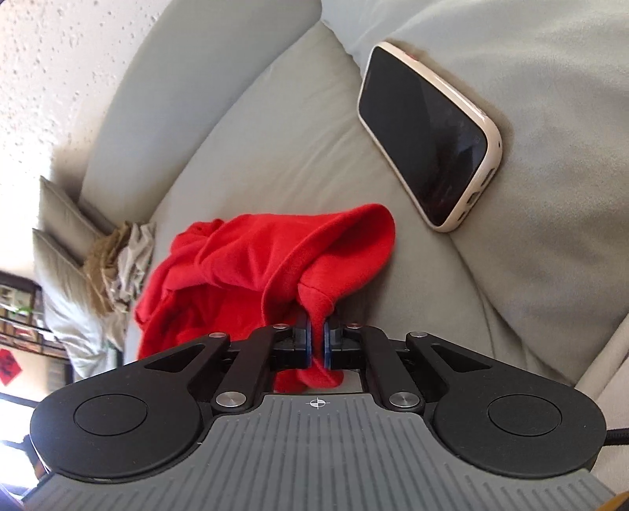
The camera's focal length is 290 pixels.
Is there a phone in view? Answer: Yes
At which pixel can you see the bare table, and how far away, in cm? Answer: The camera can't see the bare table from here.
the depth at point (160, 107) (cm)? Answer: Approximately 50.4 cm
